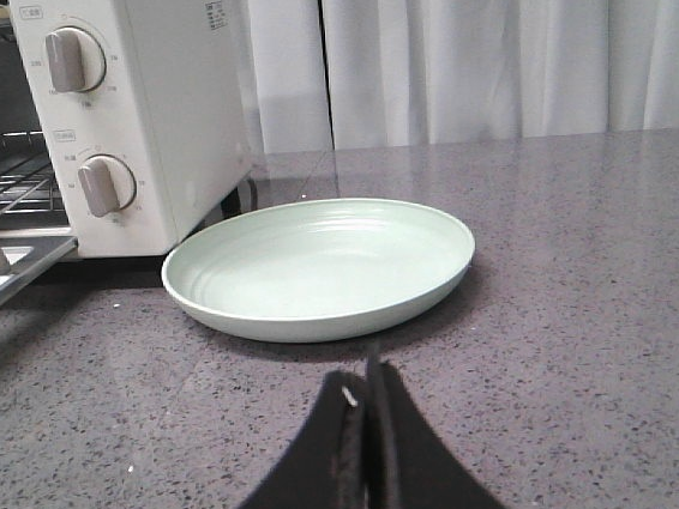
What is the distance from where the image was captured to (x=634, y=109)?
70.3 centimetres

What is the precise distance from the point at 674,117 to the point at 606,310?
1.597 feet

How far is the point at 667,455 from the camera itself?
0.731 feet

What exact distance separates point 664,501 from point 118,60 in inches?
13.37

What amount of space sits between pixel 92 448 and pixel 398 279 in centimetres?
19.7

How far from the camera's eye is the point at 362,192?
58.1cm

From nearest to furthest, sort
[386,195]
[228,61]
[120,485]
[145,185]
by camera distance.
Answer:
1. [120,485]
2. [145,185]
3. [228,61]
4. [386,195]

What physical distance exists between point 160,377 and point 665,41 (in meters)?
0.653

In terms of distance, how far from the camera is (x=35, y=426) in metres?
0.278

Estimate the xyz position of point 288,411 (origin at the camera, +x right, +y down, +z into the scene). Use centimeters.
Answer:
(-2.3, 7.1, 26.9)

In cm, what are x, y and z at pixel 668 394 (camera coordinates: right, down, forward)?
(14.2, 6.1, 25.5)

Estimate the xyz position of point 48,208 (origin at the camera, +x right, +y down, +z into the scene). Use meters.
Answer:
(-0.222, -0.035, 0.460)

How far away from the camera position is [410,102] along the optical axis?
717 mm

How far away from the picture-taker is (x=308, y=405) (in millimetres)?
272

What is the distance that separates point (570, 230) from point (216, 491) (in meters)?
0.324

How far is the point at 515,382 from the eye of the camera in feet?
0.894

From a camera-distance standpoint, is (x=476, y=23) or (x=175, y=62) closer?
(x=175, y=62)

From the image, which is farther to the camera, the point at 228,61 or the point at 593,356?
the point at 228,61

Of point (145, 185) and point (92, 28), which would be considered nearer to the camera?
point (92, 28)

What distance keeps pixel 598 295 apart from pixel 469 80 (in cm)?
43.0

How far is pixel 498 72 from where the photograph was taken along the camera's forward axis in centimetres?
70.3

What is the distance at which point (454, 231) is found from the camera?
397 mm

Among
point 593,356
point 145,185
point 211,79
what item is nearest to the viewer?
point 593,356
